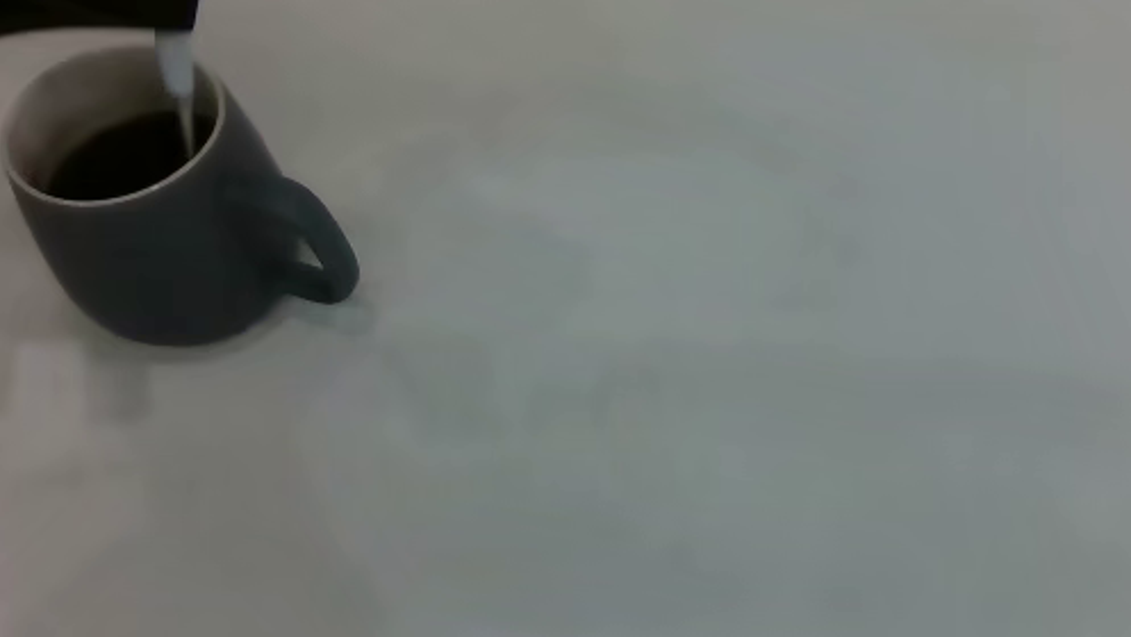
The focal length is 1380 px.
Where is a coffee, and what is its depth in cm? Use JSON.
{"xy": [139, 153], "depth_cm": 55.7}
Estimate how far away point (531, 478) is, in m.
0.545
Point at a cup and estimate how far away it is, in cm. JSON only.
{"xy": [185, 258], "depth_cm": 53.1}
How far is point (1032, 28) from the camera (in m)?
0.669
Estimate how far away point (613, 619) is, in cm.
51.4
